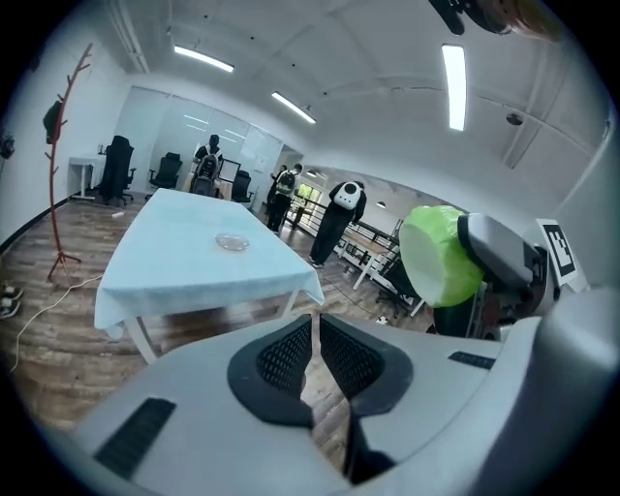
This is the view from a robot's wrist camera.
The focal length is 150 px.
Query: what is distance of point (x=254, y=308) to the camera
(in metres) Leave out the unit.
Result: 1.24
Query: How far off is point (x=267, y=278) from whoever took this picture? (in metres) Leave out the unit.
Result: 0.54
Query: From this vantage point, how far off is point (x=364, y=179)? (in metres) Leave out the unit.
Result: 3.65
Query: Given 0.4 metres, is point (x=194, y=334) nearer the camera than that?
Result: no
